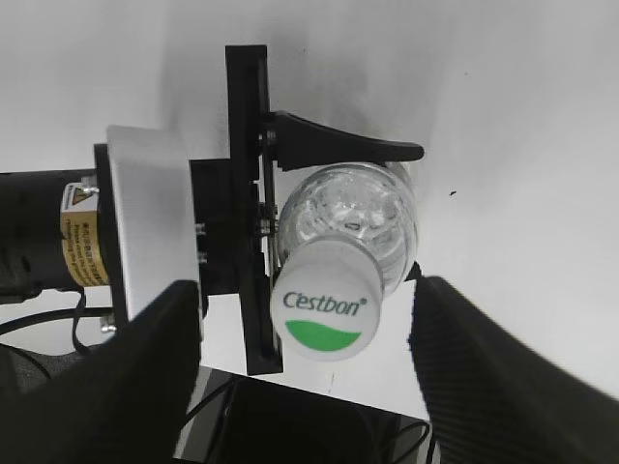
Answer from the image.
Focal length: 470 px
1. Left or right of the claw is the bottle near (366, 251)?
Right
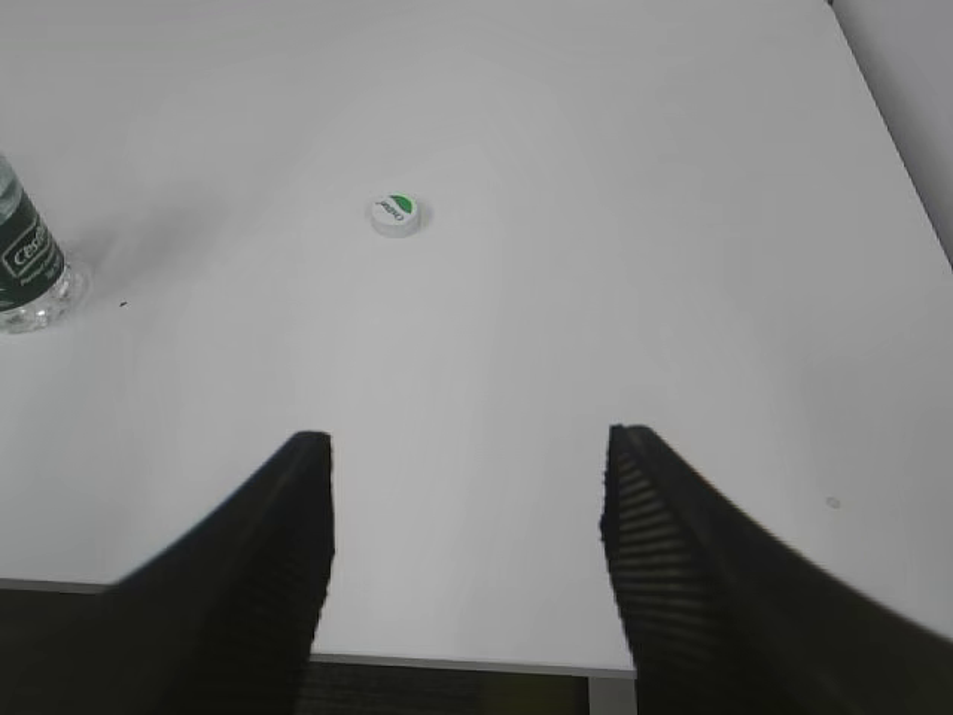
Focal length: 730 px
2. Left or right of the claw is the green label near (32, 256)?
Left
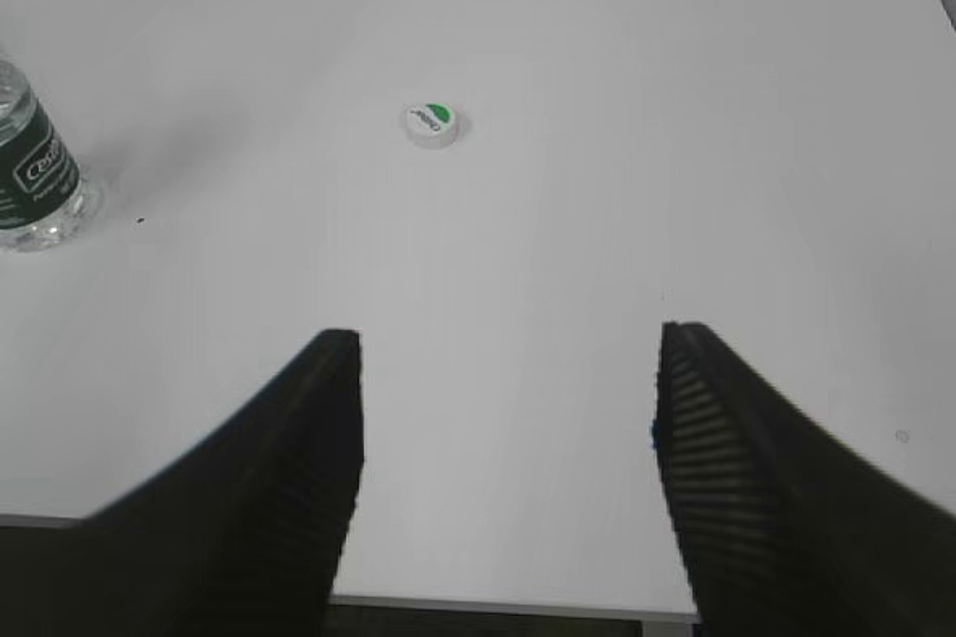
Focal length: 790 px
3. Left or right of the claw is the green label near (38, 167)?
Left
